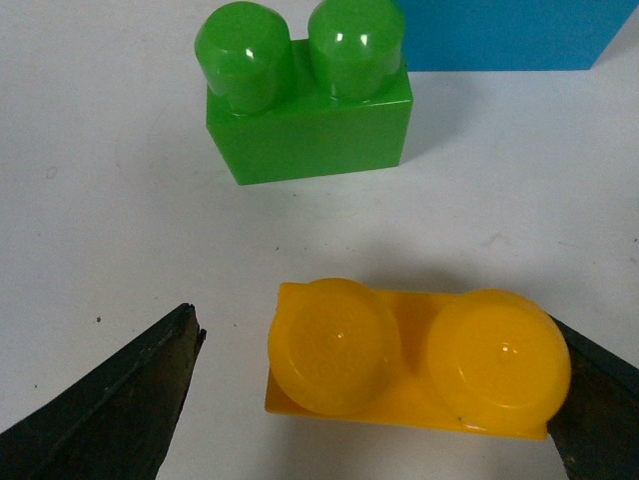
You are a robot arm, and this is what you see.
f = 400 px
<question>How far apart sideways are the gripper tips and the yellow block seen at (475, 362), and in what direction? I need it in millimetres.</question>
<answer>18 right</answer>
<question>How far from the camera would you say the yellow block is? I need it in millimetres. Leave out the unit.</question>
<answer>72</answer>
